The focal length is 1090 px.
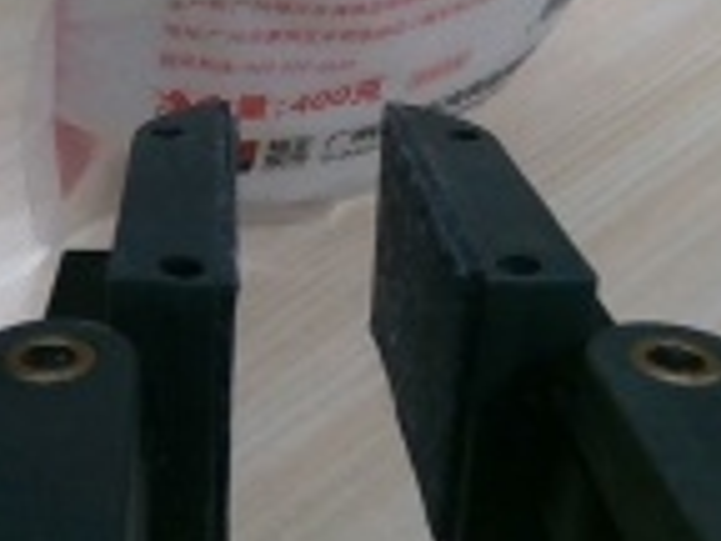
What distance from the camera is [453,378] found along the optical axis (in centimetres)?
8.6

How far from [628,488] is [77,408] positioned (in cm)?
3.5

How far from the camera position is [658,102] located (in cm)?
24.5

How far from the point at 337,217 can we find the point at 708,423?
140 millimetres

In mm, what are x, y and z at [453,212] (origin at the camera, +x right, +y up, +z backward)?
(7, 5, -92)

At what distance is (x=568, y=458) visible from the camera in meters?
0.09

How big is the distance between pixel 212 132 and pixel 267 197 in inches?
3.56

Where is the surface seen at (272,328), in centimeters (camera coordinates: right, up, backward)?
(-1.6, -1.0, -19.3)

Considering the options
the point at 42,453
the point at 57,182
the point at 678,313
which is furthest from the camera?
the point at 678,313

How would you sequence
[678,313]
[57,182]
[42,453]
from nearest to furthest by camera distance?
1. [42,453]
2. [57,182]
3. [678,313]

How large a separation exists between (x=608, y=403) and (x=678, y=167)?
17.1cm

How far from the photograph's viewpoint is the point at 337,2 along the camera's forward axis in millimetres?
153

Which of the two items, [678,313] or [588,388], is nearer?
[588,388]

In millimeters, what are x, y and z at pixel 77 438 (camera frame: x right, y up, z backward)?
(-17, -10, -64)

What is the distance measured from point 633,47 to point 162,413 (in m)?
0.20

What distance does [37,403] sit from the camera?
0.222 feet

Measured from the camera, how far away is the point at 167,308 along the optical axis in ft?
0.26

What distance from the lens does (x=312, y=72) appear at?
0.17 metres

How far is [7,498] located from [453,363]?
3.8 cm

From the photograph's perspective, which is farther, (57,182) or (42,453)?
(57,182)

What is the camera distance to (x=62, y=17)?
0.15 meters

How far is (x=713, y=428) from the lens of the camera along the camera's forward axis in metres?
0.07
